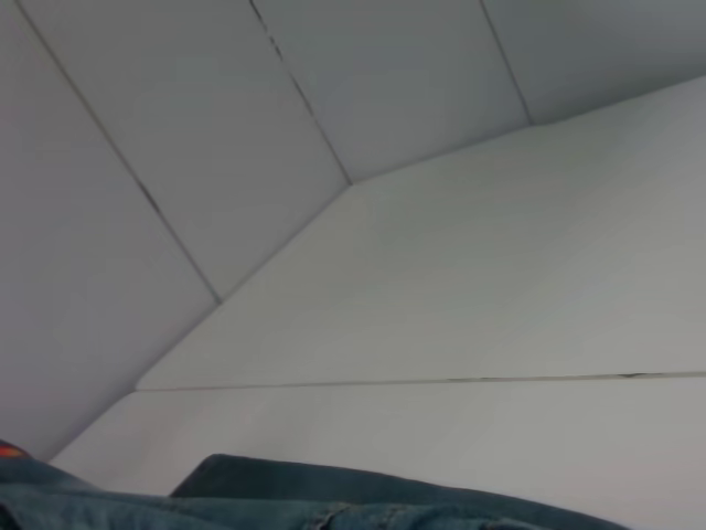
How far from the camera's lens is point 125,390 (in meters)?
0.93

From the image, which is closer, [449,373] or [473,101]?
[449,373]

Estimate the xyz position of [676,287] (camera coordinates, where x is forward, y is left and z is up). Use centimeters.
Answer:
(50.5, -23.7, -1.6)

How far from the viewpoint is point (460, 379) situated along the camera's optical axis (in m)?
0.54

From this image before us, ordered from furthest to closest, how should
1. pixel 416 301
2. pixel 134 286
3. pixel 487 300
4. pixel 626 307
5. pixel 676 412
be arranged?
1. pixel 134 286
2. pixel 416 301
3. pixel 487 300
4. pixel 626 307
5. pixel 676 412

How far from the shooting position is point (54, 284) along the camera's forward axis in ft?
2.85

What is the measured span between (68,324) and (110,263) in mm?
98

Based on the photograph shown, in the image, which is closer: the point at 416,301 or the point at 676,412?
the point at 676,412

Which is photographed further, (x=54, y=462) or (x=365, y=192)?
(x=365, y=192)

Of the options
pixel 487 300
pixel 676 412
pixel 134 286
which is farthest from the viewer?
pixel 134 286

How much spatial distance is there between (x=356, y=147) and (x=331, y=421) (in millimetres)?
705

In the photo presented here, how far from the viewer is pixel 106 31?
0.93m

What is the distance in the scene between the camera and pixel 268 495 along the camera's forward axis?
20.82 inches

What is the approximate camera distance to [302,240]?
3.686 feet

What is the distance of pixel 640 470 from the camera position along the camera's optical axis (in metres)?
0.38

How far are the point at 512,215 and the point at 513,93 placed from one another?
0.31 m

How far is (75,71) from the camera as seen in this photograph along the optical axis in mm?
900

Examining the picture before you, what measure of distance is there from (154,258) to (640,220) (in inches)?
25.73

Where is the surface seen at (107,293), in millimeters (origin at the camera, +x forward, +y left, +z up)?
(916, 343, -36)

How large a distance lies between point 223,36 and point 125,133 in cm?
24.3

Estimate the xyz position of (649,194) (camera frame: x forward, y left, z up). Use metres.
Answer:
(0.652, -0.280, 0.070)

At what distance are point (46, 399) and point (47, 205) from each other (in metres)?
0.25

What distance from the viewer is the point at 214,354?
0.87 m
